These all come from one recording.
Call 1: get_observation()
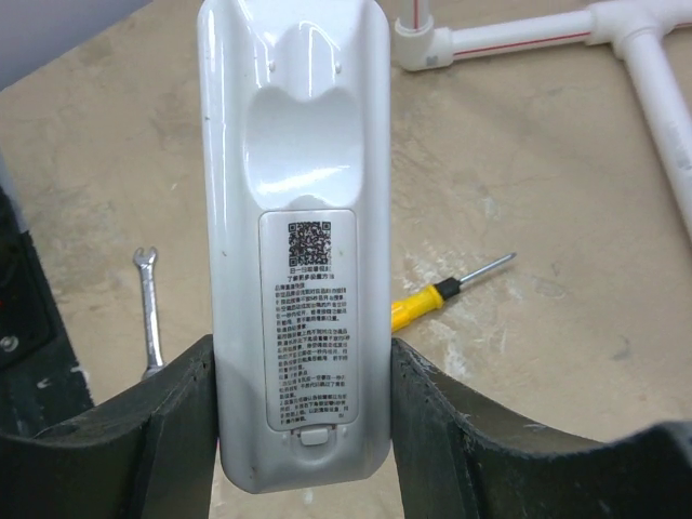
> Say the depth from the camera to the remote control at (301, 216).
11.4 centimetres
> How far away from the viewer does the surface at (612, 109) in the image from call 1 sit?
41.0 centimetres
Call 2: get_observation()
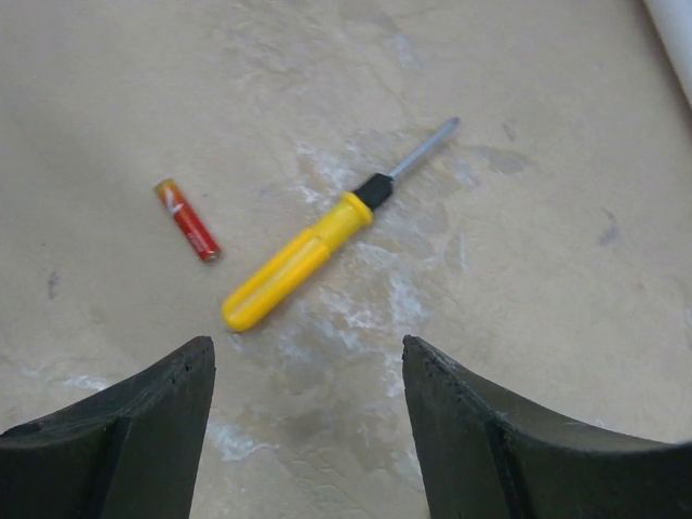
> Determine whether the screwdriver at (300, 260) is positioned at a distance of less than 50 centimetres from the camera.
yes
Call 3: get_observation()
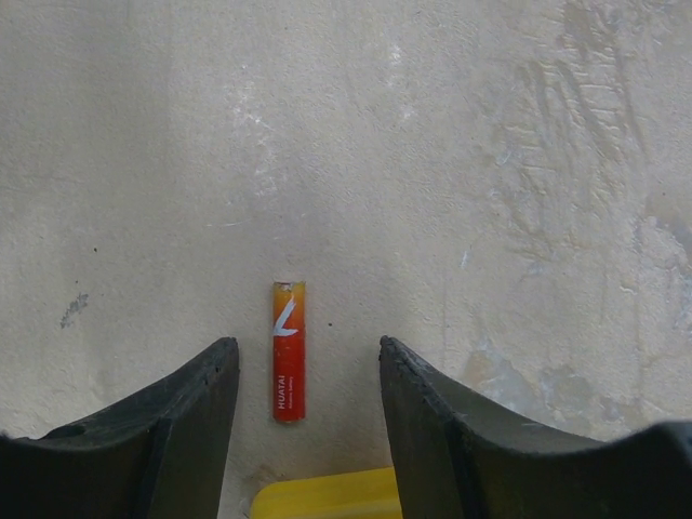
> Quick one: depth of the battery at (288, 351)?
14.4 centimetres
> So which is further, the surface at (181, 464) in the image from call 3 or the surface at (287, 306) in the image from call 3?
the surface at (287, 306) in the image from call 3
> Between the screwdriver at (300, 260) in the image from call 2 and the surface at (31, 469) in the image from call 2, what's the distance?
16.0 centimetres
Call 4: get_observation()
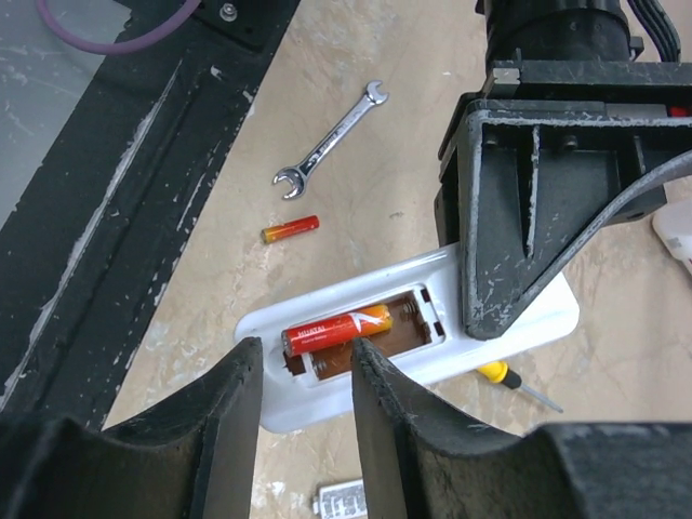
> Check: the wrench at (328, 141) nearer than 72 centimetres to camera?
yes
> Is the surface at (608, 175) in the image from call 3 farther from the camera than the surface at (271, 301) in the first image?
yes
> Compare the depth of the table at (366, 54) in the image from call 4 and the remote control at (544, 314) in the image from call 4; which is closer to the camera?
the remote control
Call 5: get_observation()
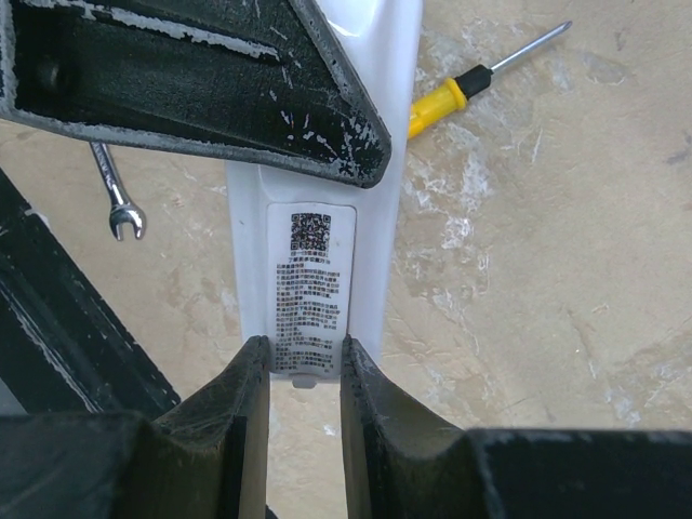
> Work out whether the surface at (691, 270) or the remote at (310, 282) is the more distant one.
the surface at (691, 270)
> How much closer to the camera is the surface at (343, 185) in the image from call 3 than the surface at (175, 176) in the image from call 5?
14.0 centimetres
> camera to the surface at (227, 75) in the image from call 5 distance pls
9.7 centimetres
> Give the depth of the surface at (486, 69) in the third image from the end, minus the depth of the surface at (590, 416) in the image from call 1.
-13.9 centimetres
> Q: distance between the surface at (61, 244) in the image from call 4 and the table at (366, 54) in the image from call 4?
28.5 centimetres
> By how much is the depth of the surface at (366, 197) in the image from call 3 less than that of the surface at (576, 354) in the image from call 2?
7.0 centimetres
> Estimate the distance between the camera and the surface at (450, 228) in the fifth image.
28.6 centimetres
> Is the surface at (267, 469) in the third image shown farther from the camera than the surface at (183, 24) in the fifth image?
yes
